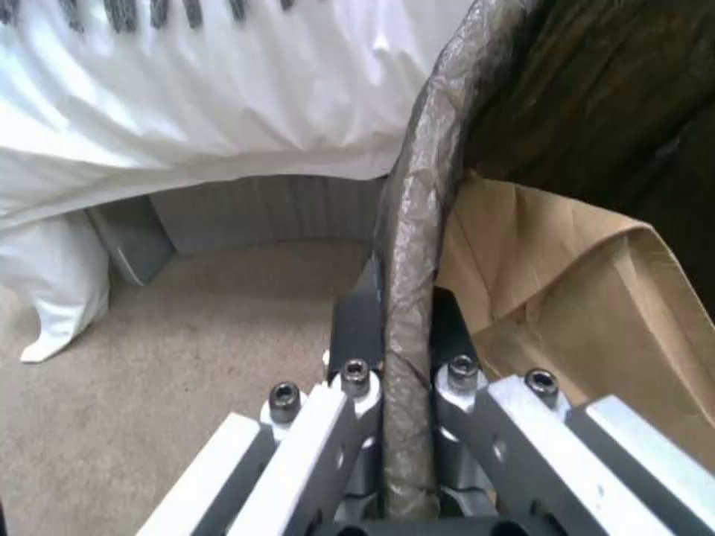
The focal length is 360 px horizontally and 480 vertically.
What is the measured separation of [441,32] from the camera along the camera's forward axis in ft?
1.160

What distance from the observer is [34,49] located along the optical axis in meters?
0.422

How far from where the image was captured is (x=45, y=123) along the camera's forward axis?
0.462 metres

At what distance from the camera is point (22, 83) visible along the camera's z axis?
44.0 centimetres

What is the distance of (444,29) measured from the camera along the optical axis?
0.352 metres

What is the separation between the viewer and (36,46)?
42.1cm

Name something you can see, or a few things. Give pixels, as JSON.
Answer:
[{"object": "brown paper bag", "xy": [596, 313]}]
